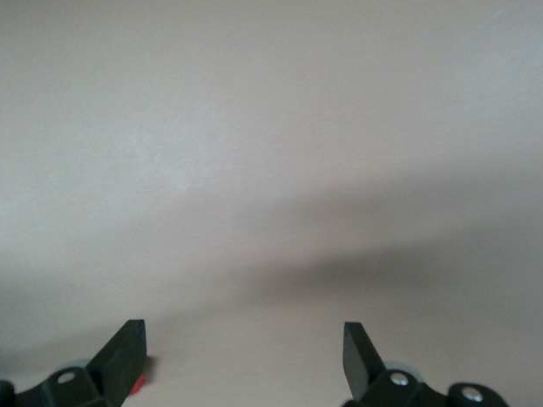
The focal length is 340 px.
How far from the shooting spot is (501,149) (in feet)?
0.94

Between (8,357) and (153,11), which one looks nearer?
(153,11)

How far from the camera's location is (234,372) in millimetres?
321

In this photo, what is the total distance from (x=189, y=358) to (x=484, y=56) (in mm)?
376

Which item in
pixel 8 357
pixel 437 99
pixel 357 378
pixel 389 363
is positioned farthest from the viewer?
pixel 8 357

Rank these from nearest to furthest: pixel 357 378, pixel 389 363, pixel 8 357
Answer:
pixel 357 378
pixel 389 363
pixel 8 357

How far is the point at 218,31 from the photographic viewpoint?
0.950 feet

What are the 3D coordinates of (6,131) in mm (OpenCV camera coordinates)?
(-247, -67, 311)

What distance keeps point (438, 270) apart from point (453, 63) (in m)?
0.18

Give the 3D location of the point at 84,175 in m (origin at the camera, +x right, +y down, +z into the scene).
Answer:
(-0.174, -0.026, 0.310)

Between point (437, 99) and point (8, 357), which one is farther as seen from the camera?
point (8, 357)

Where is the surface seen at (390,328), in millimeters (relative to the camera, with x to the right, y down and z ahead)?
(109, 114, 307)

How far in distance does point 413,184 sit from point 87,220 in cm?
29.9

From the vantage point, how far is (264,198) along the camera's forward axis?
302 millimetres

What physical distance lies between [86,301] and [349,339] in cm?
28.6

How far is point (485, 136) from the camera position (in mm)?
285

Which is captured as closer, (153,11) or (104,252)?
(153,11)

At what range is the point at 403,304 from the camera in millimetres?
304

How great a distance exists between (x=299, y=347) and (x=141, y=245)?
0.577 ft

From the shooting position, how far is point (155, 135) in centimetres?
30.2

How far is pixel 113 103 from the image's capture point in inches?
11.88

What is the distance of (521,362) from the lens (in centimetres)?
30.3

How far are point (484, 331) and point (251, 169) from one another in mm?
256
